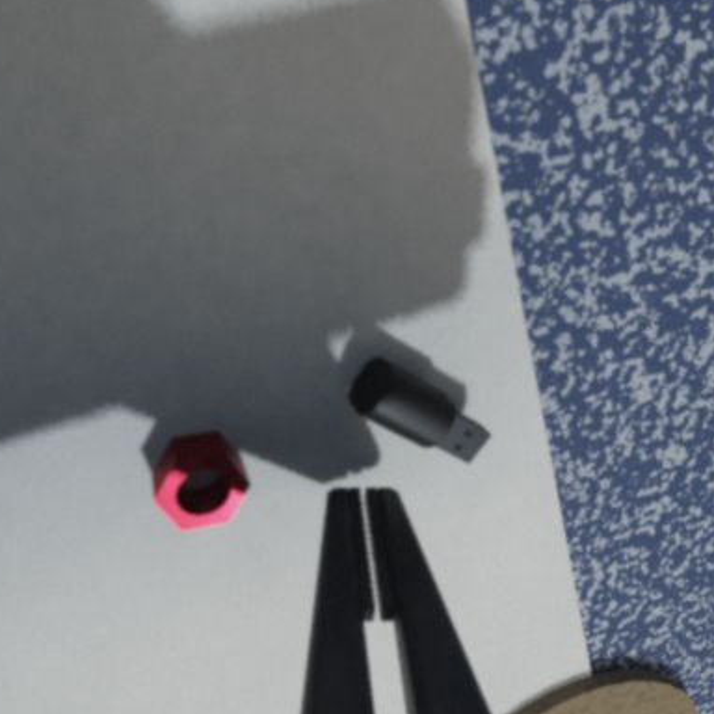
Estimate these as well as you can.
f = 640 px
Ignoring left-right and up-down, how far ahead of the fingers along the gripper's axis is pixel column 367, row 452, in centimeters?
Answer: About 0.6 cm.
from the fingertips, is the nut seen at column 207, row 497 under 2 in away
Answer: Yes.
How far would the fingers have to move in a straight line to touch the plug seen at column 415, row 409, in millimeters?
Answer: About 26 mm.
